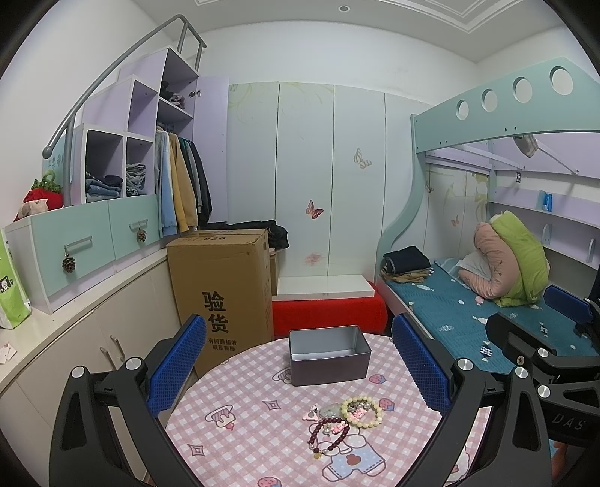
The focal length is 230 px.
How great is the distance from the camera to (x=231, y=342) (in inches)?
42.54

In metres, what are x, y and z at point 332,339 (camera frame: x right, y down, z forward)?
(0.066, 0.188, 0.465)

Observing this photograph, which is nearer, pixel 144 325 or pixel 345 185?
pixel 144 325

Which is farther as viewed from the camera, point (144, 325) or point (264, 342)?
point (264, 342)

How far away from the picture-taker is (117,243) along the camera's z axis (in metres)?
0.729

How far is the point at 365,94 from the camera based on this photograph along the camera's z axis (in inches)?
56.60

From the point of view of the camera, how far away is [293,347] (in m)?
0.462

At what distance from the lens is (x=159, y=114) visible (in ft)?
3.523

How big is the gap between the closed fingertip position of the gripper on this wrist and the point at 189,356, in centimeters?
6.7

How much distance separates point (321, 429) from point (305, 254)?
58.91 inches

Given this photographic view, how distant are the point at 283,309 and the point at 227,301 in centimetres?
50.1

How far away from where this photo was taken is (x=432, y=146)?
1.283 meters

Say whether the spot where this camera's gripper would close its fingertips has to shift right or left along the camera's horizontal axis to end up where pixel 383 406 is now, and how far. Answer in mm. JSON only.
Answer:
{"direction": "right", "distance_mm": 142}

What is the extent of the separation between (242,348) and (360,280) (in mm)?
993

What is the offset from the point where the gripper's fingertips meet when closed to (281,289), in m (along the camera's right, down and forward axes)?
(-0.135, 0.225, 1.443)

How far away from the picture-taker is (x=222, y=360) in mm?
1111

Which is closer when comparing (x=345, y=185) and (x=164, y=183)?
(x=164, y=183)

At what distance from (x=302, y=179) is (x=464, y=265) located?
53.90 inches

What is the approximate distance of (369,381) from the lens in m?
0.381

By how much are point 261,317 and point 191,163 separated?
101.4cm

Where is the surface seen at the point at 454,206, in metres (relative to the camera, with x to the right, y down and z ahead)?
(1.325, -0.383, 1.666)

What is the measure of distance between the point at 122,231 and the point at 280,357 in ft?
2.697

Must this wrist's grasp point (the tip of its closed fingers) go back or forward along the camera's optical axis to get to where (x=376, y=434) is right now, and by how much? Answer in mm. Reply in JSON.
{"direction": "forward", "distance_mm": 131}

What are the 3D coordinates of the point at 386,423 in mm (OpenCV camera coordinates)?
(136, 278, 279)

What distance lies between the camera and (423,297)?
4.227 feet

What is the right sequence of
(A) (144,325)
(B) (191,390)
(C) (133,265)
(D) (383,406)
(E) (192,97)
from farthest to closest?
(E) (192,97), (C) (133,265), (A) (144,325), (B) (191,390), (D) (383,406)

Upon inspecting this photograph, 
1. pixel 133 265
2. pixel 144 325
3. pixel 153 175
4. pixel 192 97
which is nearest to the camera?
pixel 144 325
